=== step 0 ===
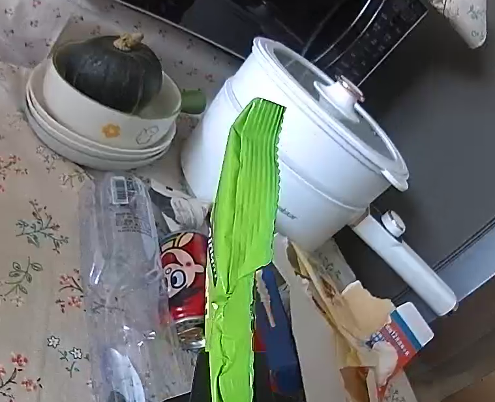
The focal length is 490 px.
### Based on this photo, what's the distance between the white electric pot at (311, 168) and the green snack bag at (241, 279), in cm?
31.2 cm

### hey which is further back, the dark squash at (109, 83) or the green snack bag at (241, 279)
the dark squash

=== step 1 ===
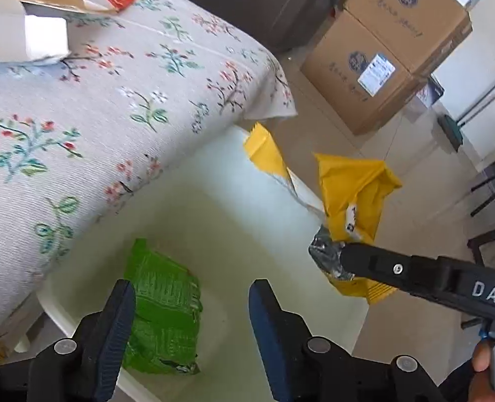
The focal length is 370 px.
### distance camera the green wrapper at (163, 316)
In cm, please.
33.8 cm

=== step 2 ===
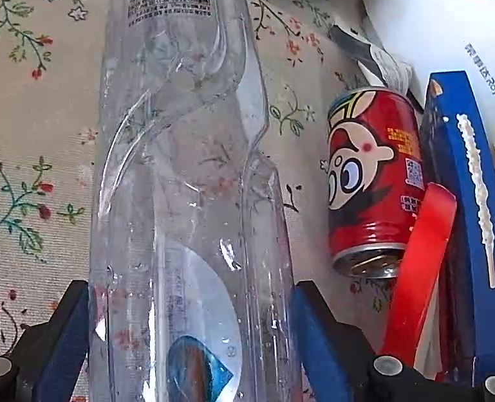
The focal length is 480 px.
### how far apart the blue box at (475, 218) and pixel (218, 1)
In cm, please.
15.6 cm

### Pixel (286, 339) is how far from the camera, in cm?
9.2 cm

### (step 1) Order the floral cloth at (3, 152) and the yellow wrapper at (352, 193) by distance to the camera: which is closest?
the floral cloth

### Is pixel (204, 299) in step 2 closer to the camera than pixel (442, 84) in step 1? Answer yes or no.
yes

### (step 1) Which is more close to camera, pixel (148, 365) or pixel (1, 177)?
pixel (1, 177)

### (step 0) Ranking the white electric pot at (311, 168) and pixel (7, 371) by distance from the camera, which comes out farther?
the white electric pot at (311, 168)

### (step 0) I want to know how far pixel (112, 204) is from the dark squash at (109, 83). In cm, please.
11.6 cm

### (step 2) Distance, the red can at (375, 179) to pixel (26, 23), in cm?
17.4 cm

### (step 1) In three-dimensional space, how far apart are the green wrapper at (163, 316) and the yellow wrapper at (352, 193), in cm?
26.9 cm

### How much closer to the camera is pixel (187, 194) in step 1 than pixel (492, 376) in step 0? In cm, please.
68.1 cm

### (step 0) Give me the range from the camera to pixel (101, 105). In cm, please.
34.3 cm

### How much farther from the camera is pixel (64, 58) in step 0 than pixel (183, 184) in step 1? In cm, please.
4.9 cm

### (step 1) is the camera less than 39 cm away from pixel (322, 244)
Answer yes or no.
yes

